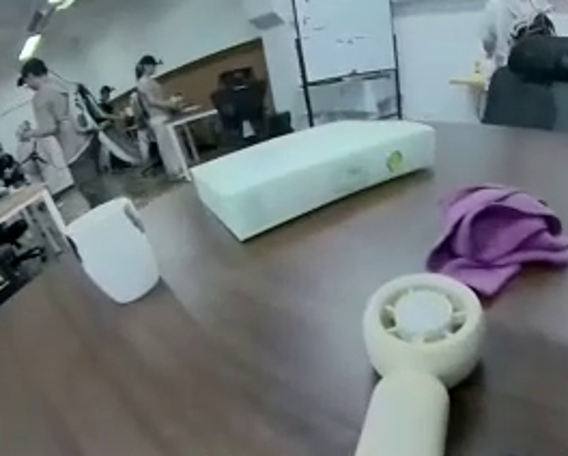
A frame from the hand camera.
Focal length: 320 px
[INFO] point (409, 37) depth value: 9 feet
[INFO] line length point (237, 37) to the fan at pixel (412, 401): 15 feet
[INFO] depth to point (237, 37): 13 feet
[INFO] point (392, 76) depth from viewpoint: 10 feet
